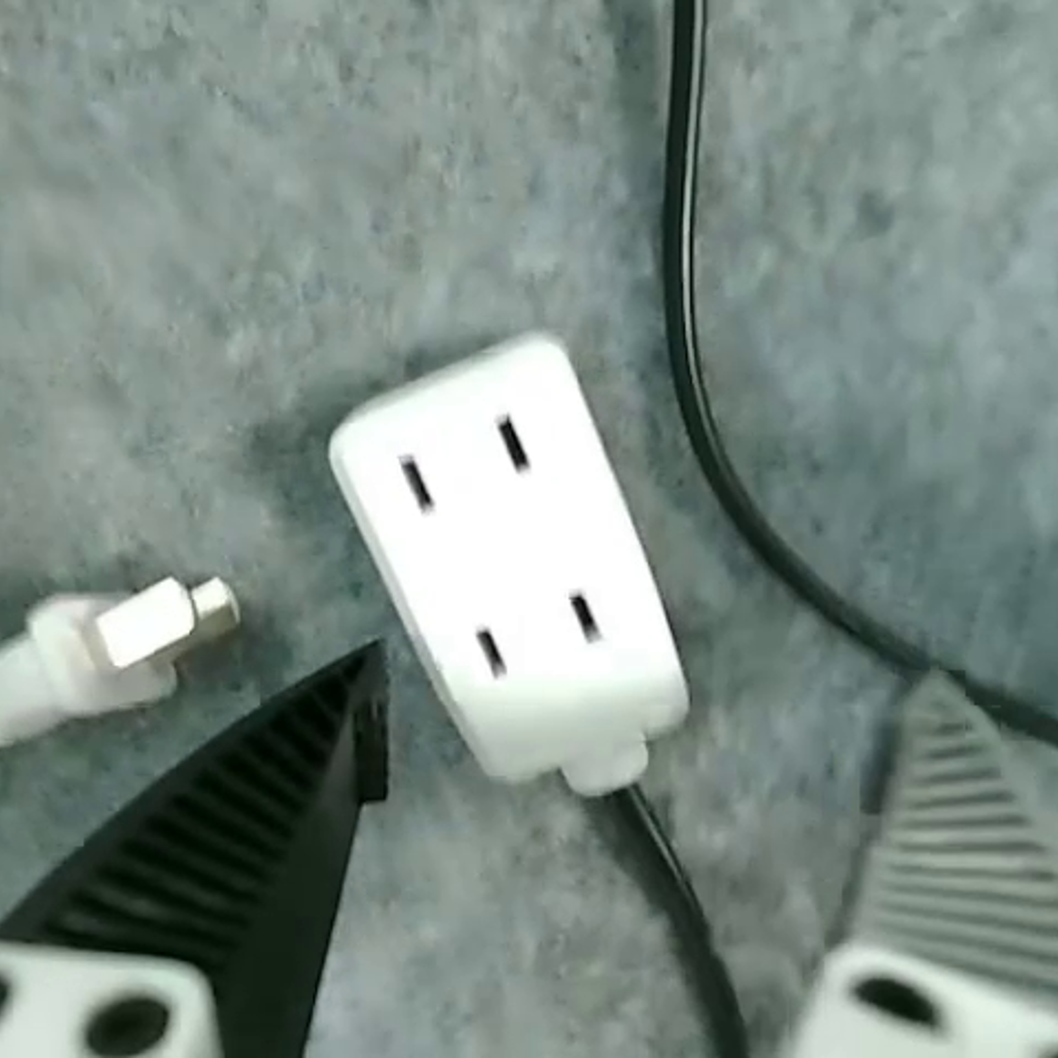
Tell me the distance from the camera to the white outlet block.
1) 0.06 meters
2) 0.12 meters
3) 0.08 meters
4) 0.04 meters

2)

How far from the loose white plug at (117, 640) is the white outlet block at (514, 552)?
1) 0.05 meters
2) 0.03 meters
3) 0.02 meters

1)

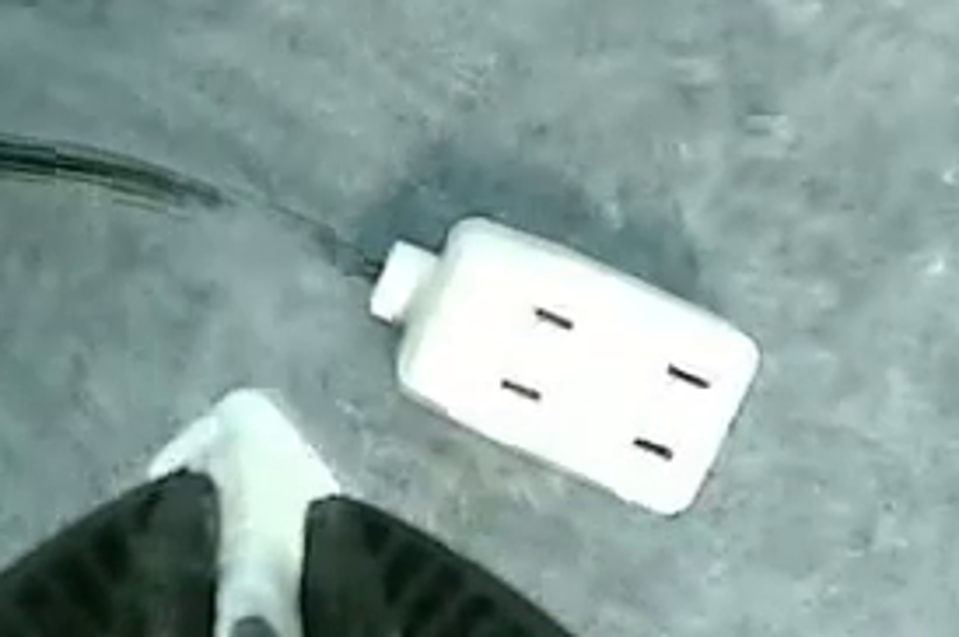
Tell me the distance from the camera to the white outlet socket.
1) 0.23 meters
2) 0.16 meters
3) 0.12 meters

1)

